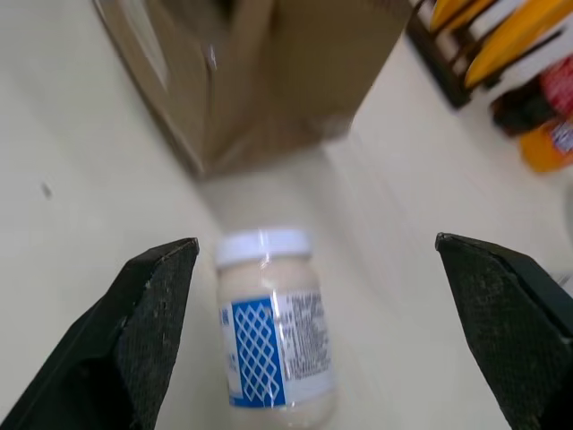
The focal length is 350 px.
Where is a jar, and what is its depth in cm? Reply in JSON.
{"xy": [273, 324], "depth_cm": 13.4}
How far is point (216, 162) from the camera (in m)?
0.198
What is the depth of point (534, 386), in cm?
6.4
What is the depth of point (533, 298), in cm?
6.6
